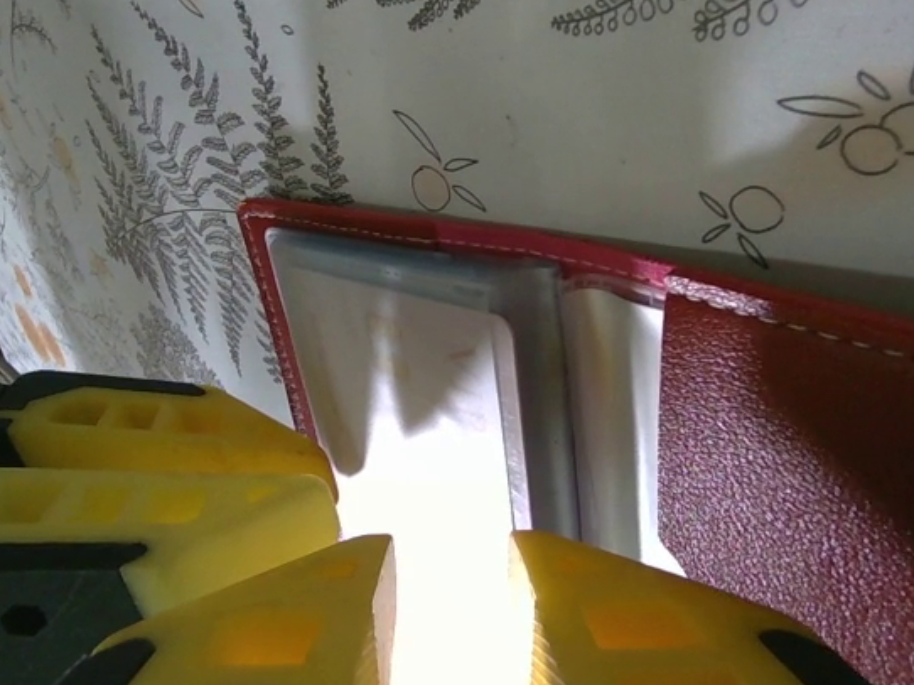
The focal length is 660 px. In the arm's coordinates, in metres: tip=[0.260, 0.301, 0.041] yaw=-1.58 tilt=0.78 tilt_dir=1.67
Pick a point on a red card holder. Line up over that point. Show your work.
Red card holder: at (820, 434)
Going straight down, the gripper lands at: (527, 498)
Offset right in the picture ~ 0.034 m
Offset up in the picture ~ 0.028 m
Picture right, in the arm's axes = (cos(yaw), sin(yaw)) = (cos(-1.58), sin(-1.58)) = (-0.009, -1.000)
Picture up, in the arm's axes = (-sin(yaw), cos(yaw)) = (1.000, -0.009)
Move = offset right * picture right + offset up * picture up = 0.034 * (-0.009, -1.000) + 0.028 * (1.000, -0.009) = (0.028, -0.034) m
Goal = tip + move = (0.260, 0.301) + (0.028, -0.034) = (0.288, 0.267) m
Distance to move = sqrt(0.028**2 + (-0.034)**2) = 0.044 m
Lined up already (within 0.02 m)? 0.044 >= 0.02, so no
